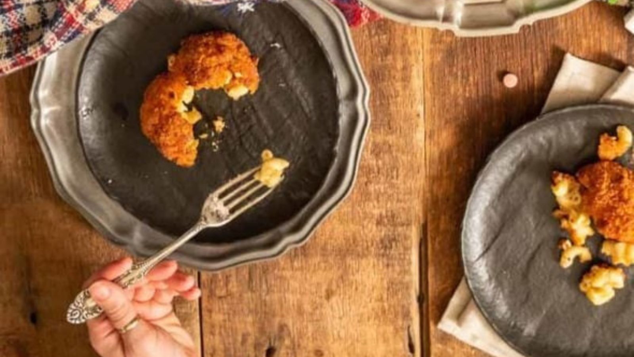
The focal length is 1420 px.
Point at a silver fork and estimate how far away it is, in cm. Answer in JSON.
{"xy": [209, 218], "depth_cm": 110.4}
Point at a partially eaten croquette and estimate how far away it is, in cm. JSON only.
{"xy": [182, 86], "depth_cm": 109.7}
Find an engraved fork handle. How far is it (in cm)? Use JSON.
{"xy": [126, 278], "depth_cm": 107.0}
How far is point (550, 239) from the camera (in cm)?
112.8
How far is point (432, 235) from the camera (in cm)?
114.5
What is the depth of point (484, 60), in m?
1.120
